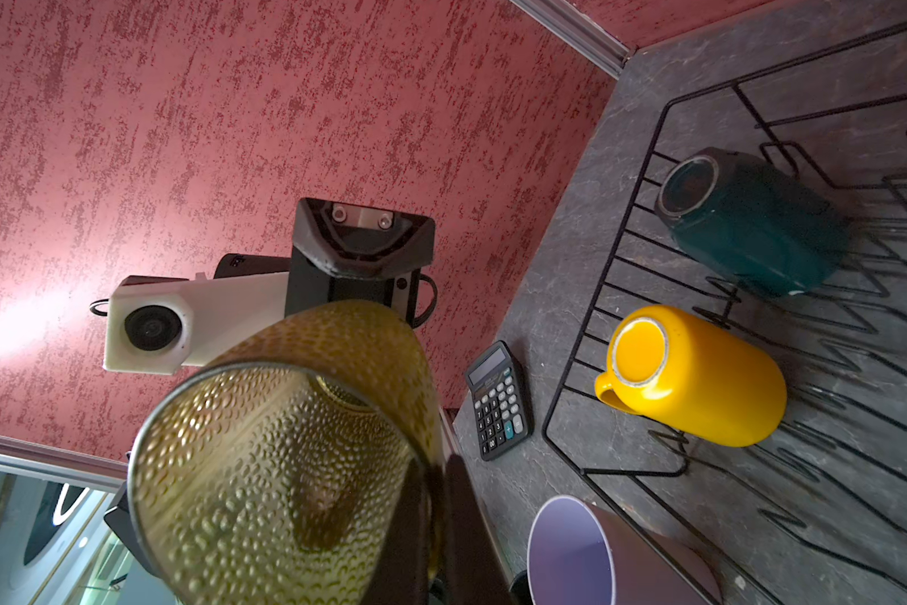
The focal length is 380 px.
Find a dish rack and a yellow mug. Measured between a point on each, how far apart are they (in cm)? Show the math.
Dish rack: pixel (836, 516), depth ~ 25.7 cm
Yellow mug: pixel (684, 374), depth ~ 26.2 cm
Gap in the image plane ~ 13.3 cm
Depth gap = 26.2 - 25.7 = 0.5 cm
Straight-line distance = sqrt(gap in the image plane**2 + depth gap**2) = sqrt(13.3**2 + 0.5**2) = 13.3 cm
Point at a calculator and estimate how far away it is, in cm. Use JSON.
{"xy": [495, 374], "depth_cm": 63.3}
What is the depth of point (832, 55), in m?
0.362
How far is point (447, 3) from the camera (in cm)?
63.8
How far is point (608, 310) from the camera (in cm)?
50.2
